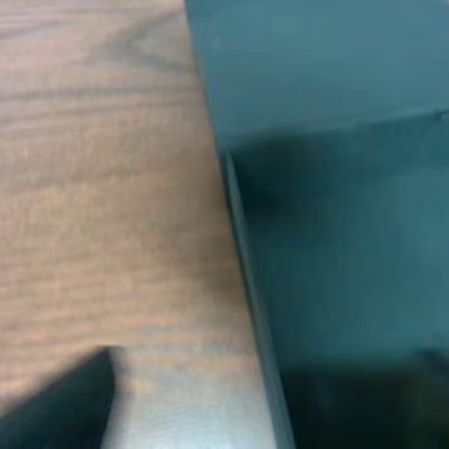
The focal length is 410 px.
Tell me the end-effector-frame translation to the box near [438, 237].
119 millimetres to the right, 57 millimetres down and 174 millimetres forward
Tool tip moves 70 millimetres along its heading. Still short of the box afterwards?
yes
